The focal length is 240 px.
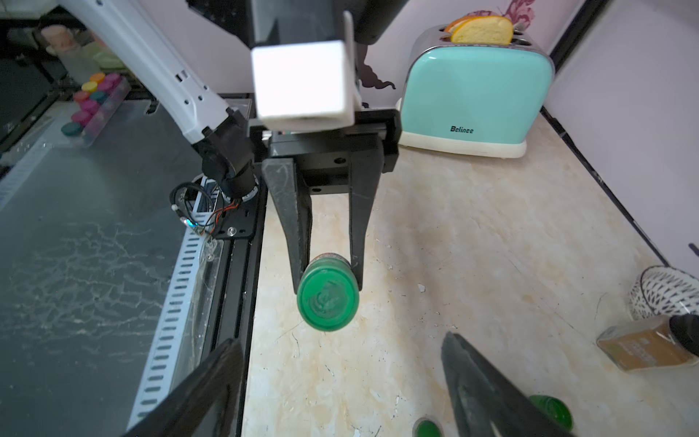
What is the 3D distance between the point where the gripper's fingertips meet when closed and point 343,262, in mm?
54

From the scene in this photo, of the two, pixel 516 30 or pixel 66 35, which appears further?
pixel 66 35

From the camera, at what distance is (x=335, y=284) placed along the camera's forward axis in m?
0.129

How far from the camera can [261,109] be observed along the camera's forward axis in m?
0.078

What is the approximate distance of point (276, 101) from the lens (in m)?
0.078

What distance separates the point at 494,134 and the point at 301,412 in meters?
0.547

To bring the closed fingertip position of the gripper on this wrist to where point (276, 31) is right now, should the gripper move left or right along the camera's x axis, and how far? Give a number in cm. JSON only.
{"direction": "left", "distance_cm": 2.0}

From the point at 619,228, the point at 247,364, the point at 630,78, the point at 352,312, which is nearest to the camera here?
the point at 352,312

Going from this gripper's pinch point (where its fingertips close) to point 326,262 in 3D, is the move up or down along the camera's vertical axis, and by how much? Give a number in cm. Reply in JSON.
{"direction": "up", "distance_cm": 2.4}

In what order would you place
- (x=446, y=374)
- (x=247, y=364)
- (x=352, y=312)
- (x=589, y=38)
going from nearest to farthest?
(x=446, y=374), (x=352, y=312), (x=247, y=364), (x=589, y=38)

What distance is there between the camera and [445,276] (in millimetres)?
405

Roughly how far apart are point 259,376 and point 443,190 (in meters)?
0.440

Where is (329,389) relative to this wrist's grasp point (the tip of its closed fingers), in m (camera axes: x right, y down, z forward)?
(-0.015, 0.165, 0.221)

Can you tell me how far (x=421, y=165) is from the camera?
0.541 m

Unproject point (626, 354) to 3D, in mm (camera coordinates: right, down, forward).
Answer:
(378, 178, 324)

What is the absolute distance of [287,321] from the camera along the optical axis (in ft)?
1.181

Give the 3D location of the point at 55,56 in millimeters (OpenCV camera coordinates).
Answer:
(-789, -395, 675)

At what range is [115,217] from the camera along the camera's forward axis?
44.3 centimetres

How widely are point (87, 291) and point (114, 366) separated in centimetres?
12.6

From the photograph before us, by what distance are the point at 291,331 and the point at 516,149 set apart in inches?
20.82

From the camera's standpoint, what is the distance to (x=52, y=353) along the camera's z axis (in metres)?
0.327

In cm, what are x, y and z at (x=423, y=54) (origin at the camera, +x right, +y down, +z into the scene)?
(15.1, -26.4, 44.3)

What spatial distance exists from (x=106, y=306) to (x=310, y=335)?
0.304 m

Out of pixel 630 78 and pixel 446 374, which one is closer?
pixel 446 374

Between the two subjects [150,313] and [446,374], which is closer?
[446,374]

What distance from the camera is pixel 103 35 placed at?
287 mm
